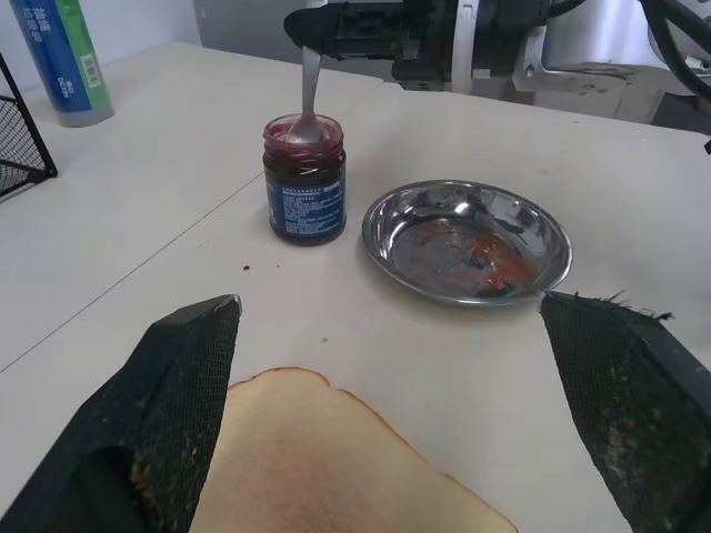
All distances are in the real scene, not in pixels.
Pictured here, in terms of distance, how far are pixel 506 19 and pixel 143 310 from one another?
0.263 meters

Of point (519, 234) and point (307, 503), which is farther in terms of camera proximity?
point (519, 234)

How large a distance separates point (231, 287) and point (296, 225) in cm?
6.1

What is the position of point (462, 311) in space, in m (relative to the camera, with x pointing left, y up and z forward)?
(-0.068, -0.025, 0.274)

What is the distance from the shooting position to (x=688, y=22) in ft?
0.583

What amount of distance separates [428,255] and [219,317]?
238 mm

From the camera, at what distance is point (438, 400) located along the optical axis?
22.4 cm

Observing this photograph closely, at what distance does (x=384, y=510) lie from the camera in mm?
175

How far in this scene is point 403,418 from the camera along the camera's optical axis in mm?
216

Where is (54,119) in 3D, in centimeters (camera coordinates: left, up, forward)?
(34.0, 17.5, 49.1)

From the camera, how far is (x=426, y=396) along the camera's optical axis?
226 millimetres

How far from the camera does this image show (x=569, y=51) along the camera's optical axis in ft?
0.704

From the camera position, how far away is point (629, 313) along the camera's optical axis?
76 millimetres

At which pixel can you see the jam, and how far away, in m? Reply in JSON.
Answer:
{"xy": [308, 167], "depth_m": 0.279}

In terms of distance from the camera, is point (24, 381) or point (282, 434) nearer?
point (282, 434)

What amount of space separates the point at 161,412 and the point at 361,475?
143mm

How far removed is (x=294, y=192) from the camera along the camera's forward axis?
0.289m

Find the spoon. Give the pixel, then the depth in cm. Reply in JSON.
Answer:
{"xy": [309, 93], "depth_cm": 27.8}

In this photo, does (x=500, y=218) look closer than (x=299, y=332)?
No
